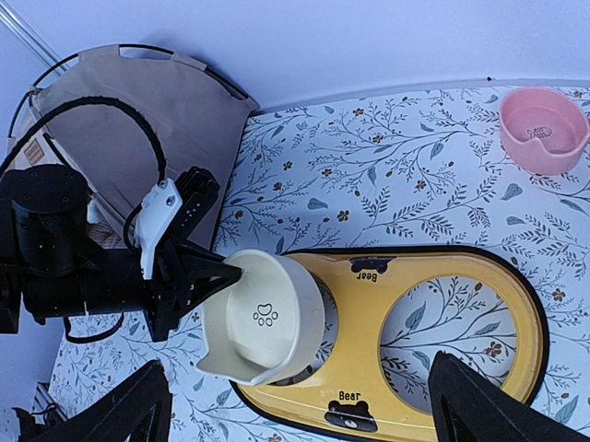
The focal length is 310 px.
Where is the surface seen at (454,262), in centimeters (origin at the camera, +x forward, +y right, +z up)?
(27.1, 15.0, -4.1)

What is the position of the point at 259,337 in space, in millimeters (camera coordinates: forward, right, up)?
(292, -36, -115)

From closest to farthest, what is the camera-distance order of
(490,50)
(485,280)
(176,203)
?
(176,203), (485,280), (490,50)

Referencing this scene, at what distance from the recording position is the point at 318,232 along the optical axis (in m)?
0.407

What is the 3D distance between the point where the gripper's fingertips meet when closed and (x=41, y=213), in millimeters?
170

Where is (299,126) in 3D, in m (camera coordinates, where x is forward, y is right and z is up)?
(0.530, 0.005, 0.161)

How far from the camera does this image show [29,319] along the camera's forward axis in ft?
1.758

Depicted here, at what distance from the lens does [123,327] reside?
1.584ft

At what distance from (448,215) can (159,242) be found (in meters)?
0.305

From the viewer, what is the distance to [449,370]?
0.084m

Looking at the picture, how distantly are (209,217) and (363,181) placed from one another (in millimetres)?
238

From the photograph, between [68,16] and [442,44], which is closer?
[442,44]

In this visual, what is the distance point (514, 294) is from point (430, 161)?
0.686 ft

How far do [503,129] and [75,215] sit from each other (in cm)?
43.2

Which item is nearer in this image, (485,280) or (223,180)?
(485,280)

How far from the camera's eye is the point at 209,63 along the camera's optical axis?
1.782 ft

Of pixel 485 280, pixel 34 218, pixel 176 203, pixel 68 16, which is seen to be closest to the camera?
pixel 34 218

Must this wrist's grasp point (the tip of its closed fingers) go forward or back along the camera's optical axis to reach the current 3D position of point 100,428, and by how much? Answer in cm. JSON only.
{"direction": "back", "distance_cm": 4.0}

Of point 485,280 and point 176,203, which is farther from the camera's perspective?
point 485,280

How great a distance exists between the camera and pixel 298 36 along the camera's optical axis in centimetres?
45.7

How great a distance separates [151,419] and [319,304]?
196mm

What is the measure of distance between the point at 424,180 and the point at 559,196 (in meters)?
0.176

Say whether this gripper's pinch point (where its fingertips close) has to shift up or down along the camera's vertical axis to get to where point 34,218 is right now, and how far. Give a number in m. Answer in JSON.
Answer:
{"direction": "up", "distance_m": 0.053}

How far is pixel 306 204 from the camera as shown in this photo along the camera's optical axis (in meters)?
0.437

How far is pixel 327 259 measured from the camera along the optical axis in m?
0.343

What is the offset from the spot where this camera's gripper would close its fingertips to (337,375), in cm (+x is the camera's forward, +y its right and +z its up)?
(17.0, 3.6, -9.0)

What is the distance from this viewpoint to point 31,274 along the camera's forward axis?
170mm
